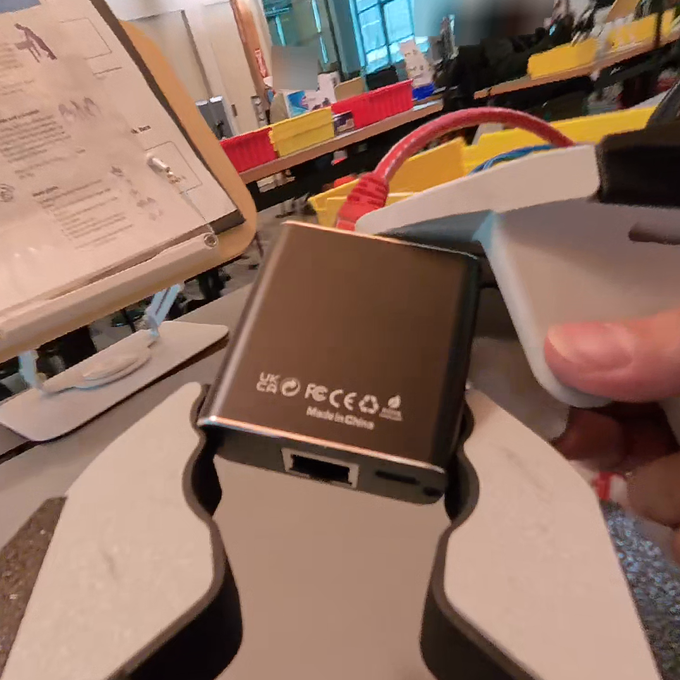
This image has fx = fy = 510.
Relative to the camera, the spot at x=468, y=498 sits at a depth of 3.5 inches.
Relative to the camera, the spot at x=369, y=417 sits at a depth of 4.0 inches.
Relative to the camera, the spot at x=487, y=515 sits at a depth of 3.2 inches.
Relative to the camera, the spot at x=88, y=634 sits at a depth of 2.4 inches.
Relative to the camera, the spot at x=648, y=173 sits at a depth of 4.8 inches.
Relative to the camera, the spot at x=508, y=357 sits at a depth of 6.1 inches.
